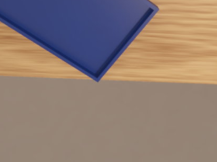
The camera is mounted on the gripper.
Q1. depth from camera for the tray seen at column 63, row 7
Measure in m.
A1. approximately 0.507m

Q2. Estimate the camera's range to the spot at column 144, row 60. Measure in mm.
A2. approximately 558mm

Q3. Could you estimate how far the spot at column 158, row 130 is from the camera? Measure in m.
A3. approximately 1.553m

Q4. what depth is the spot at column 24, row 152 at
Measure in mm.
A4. approximately 1570mm

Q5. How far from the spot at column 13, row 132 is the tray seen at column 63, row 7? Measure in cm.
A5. approximately 110.8cm

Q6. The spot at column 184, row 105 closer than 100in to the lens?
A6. yes

